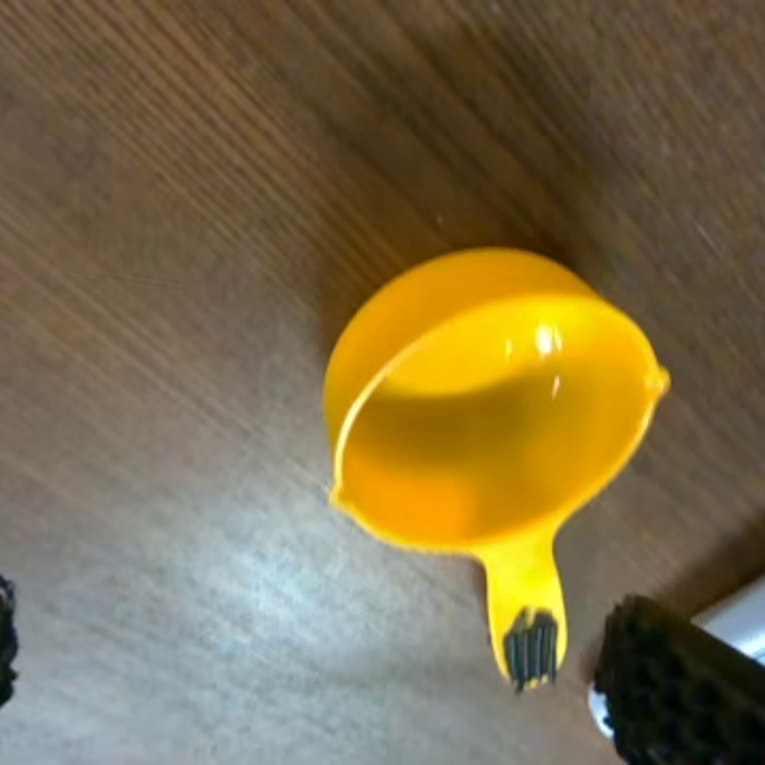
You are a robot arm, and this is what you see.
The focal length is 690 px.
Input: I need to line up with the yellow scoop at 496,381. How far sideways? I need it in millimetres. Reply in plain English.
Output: The lateral move that lines the hand up with the yellow scoop at 496,381 is 40 millimetres right.
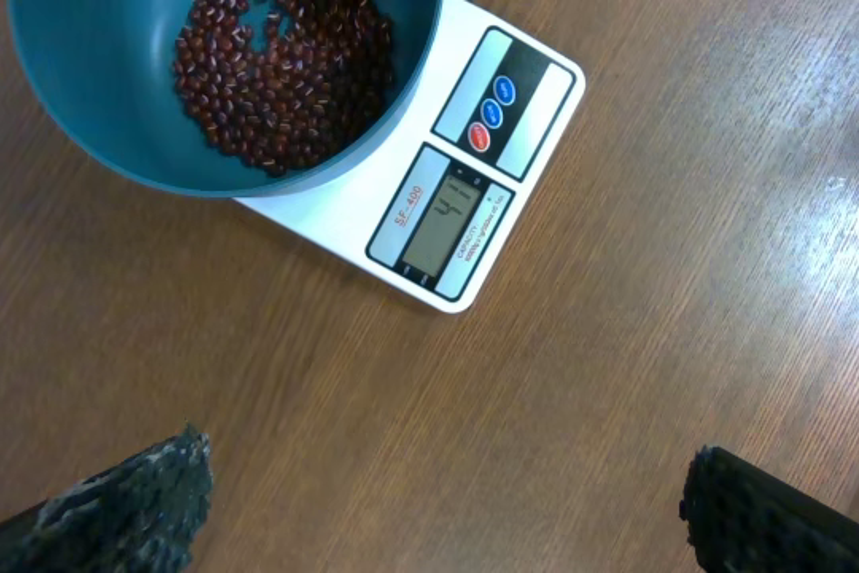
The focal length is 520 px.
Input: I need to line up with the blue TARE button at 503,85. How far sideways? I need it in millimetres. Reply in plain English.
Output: The lateral move that lines the hand up with the blue TARE button at 503,85 is 25 millimetres right.
